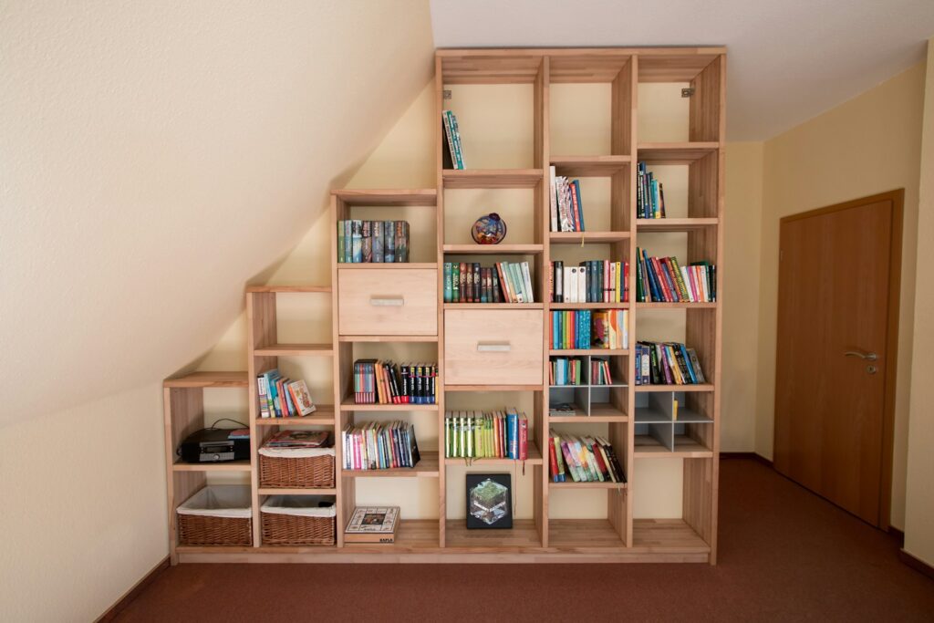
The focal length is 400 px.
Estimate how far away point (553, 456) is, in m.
2.15
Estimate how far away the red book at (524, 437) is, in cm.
211.3
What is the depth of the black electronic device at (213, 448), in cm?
213.5
